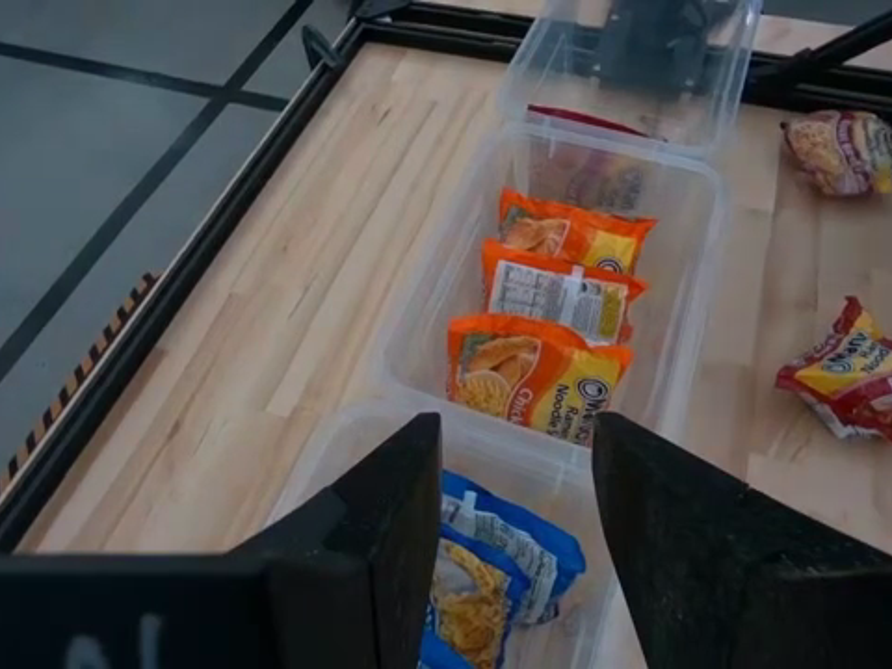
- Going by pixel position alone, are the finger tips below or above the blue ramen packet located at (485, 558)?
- Above.
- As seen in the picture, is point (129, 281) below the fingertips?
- No.
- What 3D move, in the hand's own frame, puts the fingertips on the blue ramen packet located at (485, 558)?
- Left by 2mm / down by 187mm / forward by 193mm.
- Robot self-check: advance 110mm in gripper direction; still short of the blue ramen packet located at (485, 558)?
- Yes.
